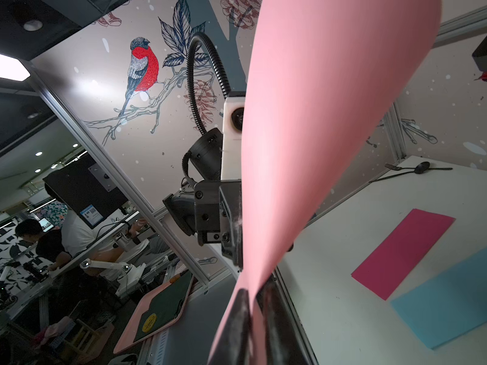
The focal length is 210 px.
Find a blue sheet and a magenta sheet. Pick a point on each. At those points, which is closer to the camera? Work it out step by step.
Blue sheet: pixel (473, 291), depth ~ 42.6 cm
Magenta sheet: pixel (403, 252), depth ~ 56.6 cm
Compare the depths: 42.6 < 56.6
Answer: blue sheet
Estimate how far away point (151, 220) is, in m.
0.783
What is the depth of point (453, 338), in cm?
38.9
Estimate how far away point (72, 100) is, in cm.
65.2
